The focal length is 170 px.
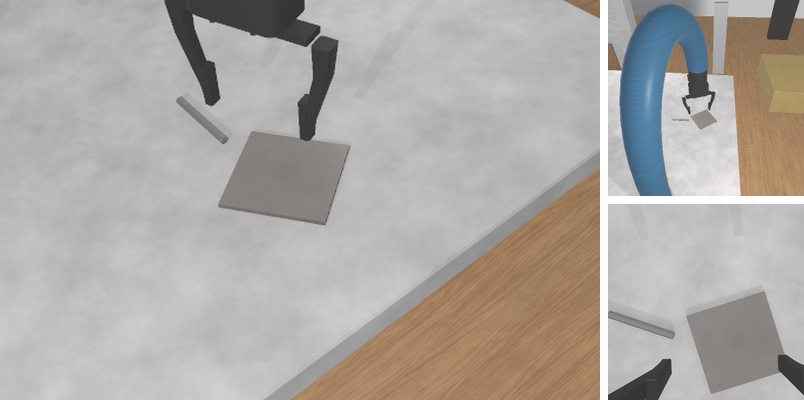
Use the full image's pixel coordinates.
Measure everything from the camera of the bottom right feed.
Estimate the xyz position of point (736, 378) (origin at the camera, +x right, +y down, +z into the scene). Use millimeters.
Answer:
(34, 84, 192)

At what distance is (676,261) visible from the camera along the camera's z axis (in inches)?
7.72

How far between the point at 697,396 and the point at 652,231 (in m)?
0.193

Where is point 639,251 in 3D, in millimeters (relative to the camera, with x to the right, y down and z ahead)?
(-75, -57, 197)

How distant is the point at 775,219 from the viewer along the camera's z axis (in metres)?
0.193

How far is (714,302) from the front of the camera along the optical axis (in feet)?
0.642

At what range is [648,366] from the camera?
0.198 metres

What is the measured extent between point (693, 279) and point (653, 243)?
0.196 ft

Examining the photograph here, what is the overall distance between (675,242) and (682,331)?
0.333 ft

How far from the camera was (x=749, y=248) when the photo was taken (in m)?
0.194

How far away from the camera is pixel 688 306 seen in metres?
0.196

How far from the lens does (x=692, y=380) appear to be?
197 millimetres

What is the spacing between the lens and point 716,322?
0.192 metres

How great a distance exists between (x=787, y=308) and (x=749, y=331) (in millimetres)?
50
